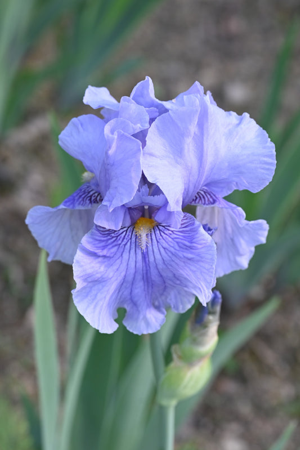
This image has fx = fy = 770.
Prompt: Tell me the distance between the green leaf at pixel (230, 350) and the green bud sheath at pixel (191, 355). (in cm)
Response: 13.9 cm

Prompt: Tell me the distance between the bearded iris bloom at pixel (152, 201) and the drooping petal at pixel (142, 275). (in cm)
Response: 3.7 cm

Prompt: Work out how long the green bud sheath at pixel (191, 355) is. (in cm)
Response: 6.6 cm

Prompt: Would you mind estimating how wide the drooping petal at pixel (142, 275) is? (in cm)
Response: 6.9 cm

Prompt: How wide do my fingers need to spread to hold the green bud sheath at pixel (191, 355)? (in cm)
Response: 2.3 cm

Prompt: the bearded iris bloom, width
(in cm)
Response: 12.2 cm

